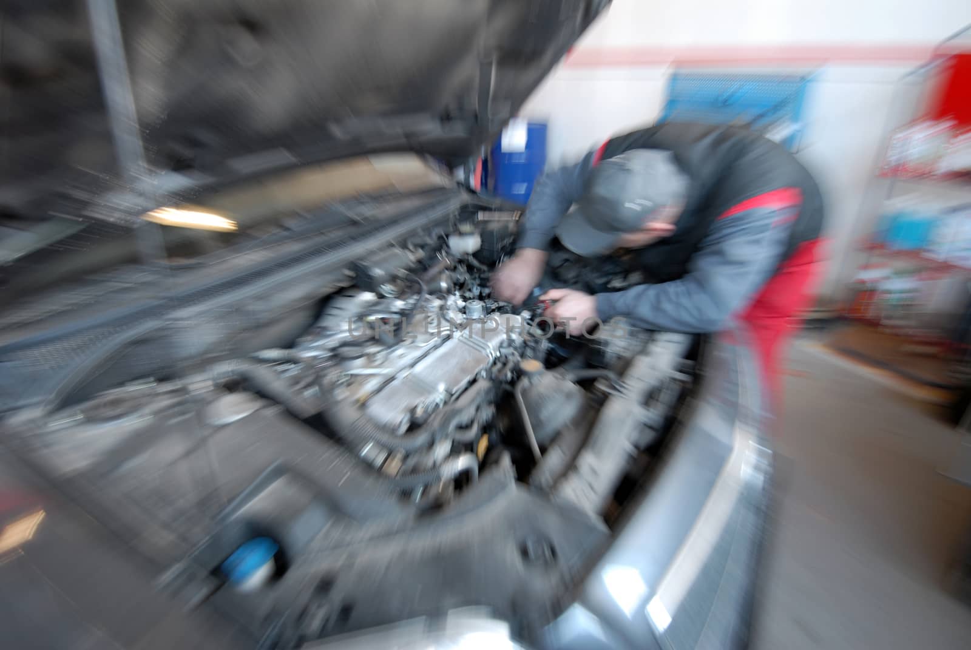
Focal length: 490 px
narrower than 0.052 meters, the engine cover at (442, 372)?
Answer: Nope.
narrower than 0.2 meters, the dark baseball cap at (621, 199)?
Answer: Yep.
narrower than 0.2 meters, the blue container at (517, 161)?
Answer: Nope.
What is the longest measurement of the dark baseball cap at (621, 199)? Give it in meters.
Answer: 0.301
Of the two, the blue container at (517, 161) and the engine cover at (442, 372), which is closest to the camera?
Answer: engine cover
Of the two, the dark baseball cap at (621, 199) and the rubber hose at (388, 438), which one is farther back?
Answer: dark baseball cap
